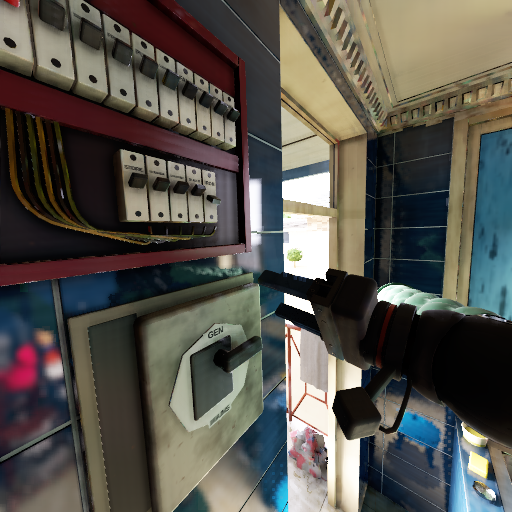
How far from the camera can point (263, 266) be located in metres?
0.487

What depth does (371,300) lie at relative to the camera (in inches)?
7.37

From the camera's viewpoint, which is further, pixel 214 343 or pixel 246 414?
pixel 246 414

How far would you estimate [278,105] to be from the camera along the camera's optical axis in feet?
1.656

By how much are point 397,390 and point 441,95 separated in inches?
70.58

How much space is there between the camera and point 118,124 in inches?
9.55

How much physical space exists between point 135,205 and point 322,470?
2398 millimetres

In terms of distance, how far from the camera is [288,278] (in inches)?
9.78

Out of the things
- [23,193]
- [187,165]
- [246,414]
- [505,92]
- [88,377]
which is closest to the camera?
[23,193]

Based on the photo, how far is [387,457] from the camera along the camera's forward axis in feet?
5.019

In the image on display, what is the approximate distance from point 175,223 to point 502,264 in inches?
63.20

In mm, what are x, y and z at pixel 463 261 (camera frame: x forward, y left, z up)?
(1180, -1157, -31)

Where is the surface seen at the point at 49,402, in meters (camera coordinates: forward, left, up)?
(0.217, 0.212, -0.150)

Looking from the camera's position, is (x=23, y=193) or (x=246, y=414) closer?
(x=23, y=193)

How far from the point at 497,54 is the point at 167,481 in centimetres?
171.9

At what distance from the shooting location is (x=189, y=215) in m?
0.301

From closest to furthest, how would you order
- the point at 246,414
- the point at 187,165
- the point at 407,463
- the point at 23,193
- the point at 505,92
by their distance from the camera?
the point at 23,193 → the point at 187,165 → the point at 246,414 → the point at 505,92 → the point at 407,463

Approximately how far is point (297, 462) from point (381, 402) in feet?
3.040

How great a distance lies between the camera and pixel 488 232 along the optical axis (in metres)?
1.117

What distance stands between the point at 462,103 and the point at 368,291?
5.089 feet

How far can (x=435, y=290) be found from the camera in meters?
1.261

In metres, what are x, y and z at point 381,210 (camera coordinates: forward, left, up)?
(1.393, -0.826, 0.300)

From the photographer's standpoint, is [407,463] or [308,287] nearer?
[308,287]
